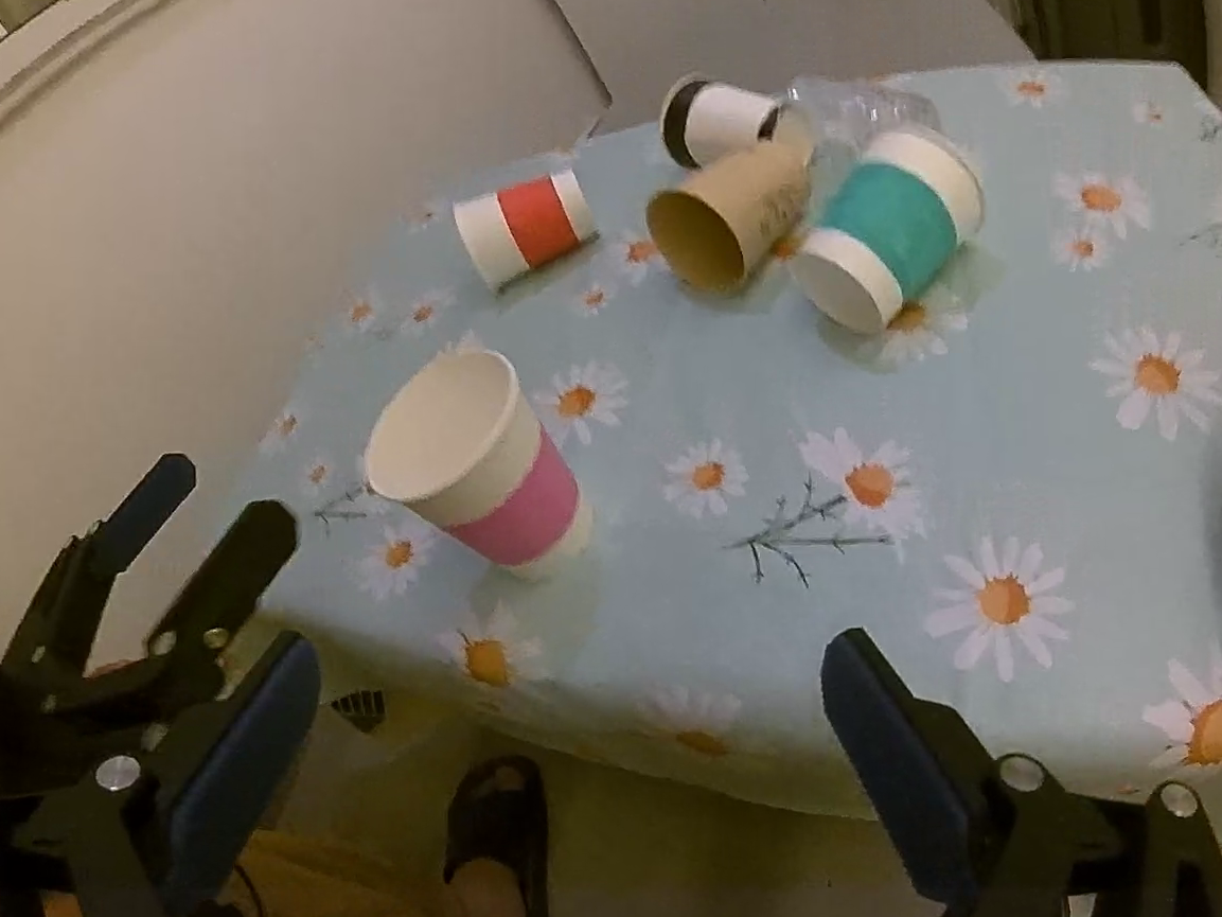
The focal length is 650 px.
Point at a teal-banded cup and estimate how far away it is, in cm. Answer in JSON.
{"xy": [911, 201], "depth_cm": 24.9}
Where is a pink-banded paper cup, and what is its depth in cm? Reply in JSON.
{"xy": [523, 498], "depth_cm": 26.0}
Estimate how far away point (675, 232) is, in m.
0.362
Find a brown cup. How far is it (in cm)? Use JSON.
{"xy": [753, 207], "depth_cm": 32.1}
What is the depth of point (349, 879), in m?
0.409
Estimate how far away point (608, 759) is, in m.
0.322
